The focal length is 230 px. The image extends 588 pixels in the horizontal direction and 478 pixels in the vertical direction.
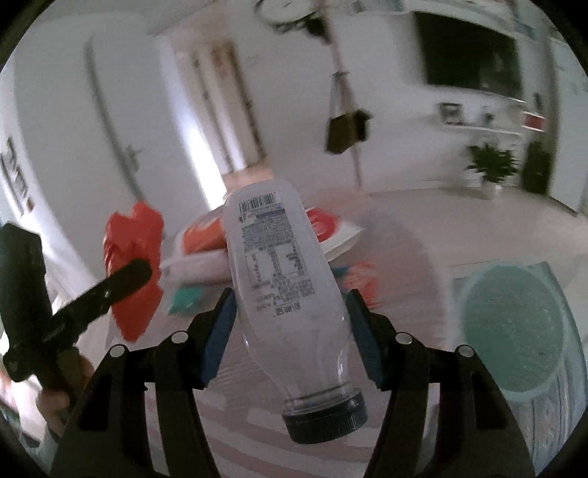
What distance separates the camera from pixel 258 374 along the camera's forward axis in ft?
0.671

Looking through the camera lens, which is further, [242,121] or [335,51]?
[242,121]

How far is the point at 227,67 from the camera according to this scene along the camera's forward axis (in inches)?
95.59

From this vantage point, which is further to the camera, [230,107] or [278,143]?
[230,107]

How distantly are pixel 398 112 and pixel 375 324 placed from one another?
177.8cm

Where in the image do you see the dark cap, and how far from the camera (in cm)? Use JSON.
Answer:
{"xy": [325, 419], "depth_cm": 7.1}

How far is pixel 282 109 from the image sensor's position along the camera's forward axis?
5.025 ft

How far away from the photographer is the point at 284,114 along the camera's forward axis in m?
1.562

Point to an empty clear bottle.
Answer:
(283, 290)

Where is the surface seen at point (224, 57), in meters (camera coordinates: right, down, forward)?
(-0.982, -2.561, 2.313)

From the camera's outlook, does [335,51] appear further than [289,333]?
Yes

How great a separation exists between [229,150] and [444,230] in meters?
2.974

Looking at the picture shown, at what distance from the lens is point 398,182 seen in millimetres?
1724

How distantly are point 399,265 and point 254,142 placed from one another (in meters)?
3.492

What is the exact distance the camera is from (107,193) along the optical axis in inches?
42.05

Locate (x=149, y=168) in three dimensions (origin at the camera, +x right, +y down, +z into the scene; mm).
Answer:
(-1070, -526, 1363)

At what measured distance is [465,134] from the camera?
129.8 cm

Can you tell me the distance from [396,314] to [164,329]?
31.2 centimetres

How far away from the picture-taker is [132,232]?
0.142 m
